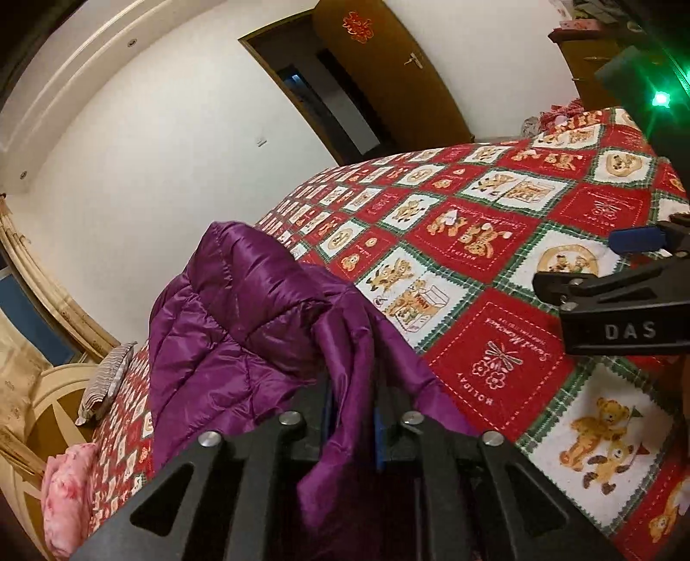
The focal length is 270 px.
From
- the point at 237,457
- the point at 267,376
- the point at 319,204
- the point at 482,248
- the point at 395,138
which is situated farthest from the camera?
the point at 395,138

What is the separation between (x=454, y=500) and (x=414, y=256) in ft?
0.858

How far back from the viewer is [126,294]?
165.8 centimetres

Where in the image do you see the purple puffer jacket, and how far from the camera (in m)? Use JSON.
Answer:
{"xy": [242, 327], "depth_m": 0.163}

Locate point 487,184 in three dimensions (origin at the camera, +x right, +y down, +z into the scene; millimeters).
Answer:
(187, -150, 296)

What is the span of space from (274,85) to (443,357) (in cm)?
251.8

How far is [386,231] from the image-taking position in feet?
1.204

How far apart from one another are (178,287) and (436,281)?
0.237 meters

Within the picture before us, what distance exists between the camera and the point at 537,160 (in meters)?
0.262

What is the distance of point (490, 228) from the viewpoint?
236 millimetres

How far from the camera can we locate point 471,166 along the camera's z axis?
0.357m

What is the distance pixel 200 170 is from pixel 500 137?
2413 mm

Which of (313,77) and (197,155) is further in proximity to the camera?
(313,77)

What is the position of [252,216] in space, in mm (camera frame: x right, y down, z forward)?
(-789, -668, 2031)

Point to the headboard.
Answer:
[51,401]

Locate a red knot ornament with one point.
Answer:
(355, 26)

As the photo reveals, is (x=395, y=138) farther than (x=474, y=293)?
Yes

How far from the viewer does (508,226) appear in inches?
8.76

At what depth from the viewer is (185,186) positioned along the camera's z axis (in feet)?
5.566

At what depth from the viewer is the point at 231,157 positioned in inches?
70.72
